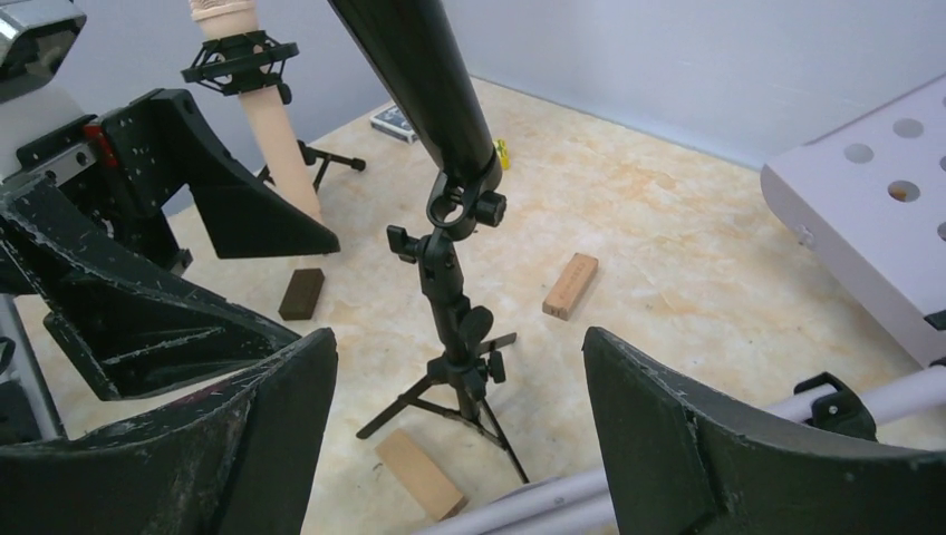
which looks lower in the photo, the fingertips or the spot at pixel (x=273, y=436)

the spot at pixel (x=273, y=436)

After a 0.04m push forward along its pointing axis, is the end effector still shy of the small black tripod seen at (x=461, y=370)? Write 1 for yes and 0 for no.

1

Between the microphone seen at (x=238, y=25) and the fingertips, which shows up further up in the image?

the microphone seen at (x=238, y=25)

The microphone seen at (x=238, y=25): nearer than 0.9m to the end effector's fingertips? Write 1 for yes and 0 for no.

1

